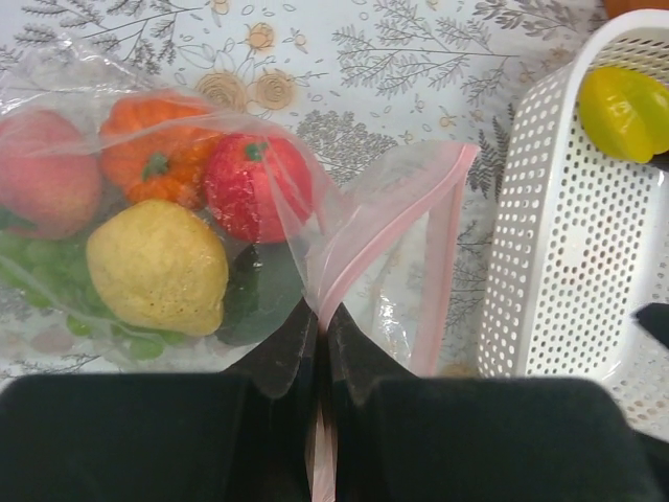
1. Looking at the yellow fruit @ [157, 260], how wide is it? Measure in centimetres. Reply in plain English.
Probably around 7.7 centimetres.
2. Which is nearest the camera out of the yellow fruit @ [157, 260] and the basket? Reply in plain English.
That would be the yellow fruit.
